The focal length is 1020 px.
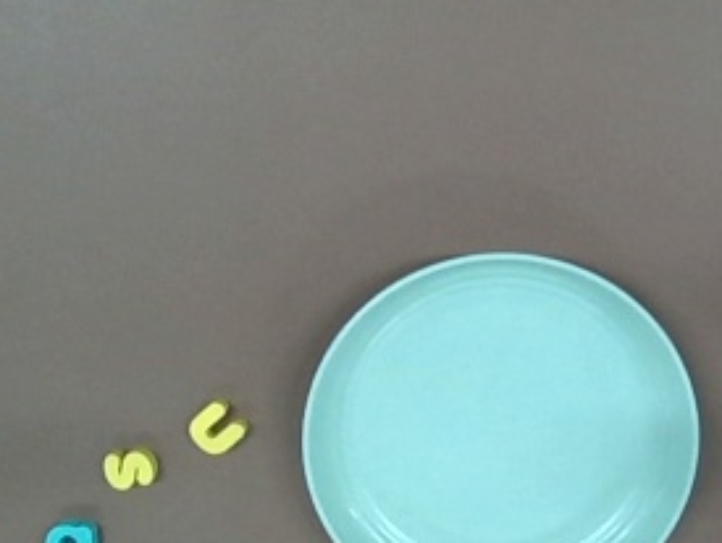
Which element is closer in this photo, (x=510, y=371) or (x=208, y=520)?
(x=510, y=371)

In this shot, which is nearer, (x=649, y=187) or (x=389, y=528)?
(x=649, y=187)

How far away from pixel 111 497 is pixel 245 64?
23.7 cm

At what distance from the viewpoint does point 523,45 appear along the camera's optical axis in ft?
1.591

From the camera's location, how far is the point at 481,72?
49.0cm

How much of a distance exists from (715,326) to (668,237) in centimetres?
5.3

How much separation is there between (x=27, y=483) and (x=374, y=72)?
28.1cm

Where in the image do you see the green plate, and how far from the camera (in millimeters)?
(500, 439), 522 millimeters

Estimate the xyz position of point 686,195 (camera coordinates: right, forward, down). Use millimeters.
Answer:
(162, 489, -38)

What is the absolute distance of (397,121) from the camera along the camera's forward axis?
0.499 m

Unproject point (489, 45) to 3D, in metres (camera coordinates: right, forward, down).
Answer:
(0.062, 0.487, -0.108)

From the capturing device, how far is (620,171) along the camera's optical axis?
0.491 meters

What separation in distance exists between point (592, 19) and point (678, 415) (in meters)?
0.200

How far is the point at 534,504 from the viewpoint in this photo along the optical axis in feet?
1.726

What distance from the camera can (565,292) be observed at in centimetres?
49.8

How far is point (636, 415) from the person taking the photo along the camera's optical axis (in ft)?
1.667

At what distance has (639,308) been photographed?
480mm

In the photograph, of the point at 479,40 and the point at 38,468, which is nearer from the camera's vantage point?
the point at 479,40
